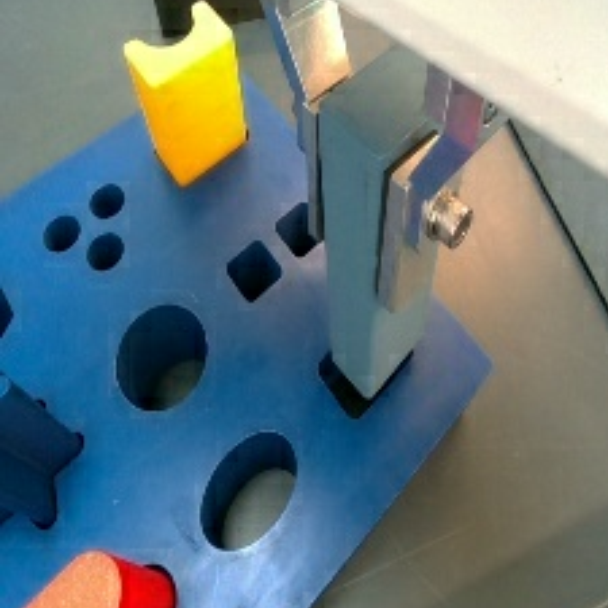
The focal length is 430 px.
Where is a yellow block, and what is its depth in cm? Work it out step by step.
Location: (187, 90)
Edges: (144, 108), (240, 78)
Size in pixels = √((240 - 144)² + (108 - 78)²) = 101 px
Actual size ≈ 5.1 cm
Depth = focal length · actual size / size in pixels = 430 · 5.1 / 101 = 21.7 cm
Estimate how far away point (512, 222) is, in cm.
31.2
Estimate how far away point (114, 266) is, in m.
0.24
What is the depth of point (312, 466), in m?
0.19
